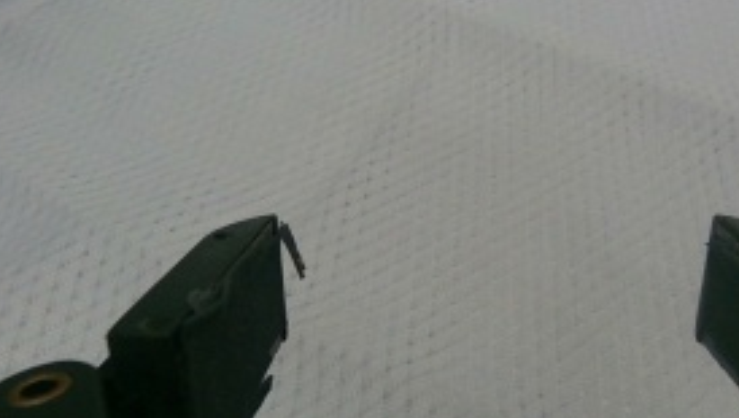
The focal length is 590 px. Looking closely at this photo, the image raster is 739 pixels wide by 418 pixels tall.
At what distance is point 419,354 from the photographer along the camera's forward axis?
0.584 ft

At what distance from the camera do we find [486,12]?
0.266 metres

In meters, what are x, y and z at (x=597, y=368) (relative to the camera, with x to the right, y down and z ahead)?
(0.070, 0.049, 0.171)

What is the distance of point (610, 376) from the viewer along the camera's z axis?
0.555 ft

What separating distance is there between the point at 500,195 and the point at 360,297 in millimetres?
63

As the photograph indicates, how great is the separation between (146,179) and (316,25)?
10.1cm

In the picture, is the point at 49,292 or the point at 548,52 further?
the point at 548,52

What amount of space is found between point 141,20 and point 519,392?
227mm

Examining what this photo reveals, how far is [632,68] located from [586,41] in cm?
2.4

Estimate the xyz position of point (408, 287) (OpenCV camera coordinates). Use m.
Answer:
(0.013, 0.026, 0.191)

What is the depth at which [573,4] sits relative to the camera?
267 millimetres

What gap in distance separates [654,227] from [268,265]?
6.14 inches

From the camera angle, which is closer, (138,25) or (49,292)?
(49,292)

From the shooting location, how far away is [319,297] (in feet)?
0.628

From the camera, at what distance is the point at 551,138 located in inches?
8.75

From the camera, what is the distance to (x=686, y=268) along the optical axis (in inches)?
7.37

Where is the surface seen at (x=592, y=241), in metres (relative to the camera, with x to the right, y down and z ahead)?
(0.077, 0.011, 0.196)

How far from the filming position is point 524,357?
0.574ft

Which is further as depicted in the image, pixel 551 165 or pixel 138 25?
pixel 138 25

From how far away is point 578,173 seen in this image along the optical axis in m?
0.212

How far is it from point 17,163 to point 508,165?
18.2cm
